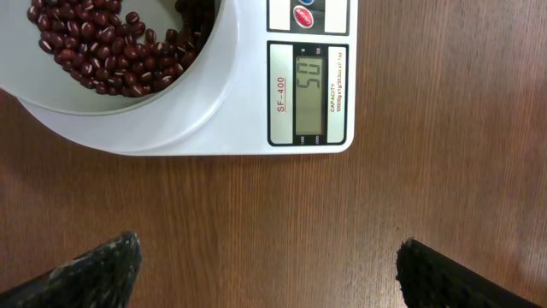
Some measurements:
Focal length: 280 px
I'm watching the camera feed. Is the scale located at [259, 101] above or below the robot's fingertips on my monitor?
The scale located at [259, 101] appears above the robot's fingertips in the image.

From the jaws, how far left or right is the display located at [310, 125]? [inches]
Measured left/right from the fingertips, the display located at [310, 125] sits 1.0 in right.

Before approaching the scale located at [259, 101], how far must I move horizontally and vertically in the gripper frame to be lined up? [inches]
In the end effector's frame, pointing the fingers straight at the scale located at [259, 101] calls for a shift of 0.4 in left and 0.9 in up.

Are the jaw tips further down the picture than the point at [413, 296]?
No.

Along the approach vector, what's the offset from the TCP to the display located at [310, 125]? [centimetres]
The gripper's remaining advance to be level with the display located at [310, 125] is 11.0 cm.

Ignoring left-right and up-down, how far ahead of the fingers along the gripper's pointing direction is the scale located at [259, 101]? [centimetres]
Counting only the direction the gripper points, the scale located at [259, 101] is ahead of the jaw tips by 10.9 cm.

